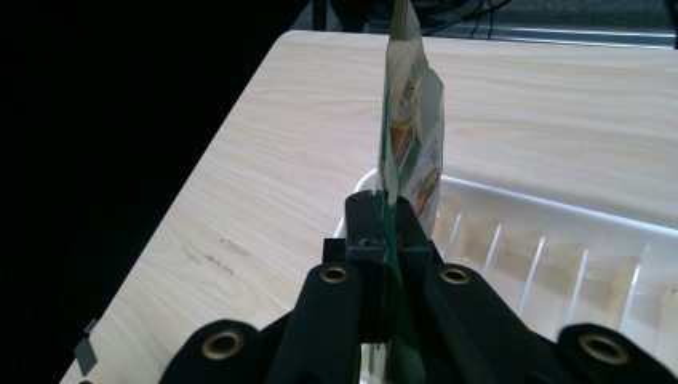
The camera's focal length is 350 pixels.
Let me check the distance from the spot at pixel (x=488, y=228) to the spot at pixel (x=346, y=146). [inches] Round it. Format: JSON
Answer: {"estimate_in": 7}
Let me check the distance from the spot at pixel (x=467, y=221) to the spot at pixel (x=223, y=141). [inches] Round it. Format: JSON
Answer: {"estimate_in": 14}
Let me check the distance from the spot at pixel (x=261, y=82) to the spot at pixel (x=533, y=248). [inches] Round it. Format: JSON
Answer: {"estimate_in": 16}
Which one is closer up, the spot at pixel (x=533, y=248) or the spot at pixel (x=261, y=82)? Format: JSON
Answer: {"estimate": "spot at pixel (x=533, y=248)"}
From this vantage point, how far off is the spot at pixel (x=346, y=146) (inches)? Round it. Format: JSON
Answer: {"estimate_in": 15}
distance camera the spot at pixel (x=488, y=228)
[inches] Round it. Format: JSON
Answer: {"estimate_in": 10}
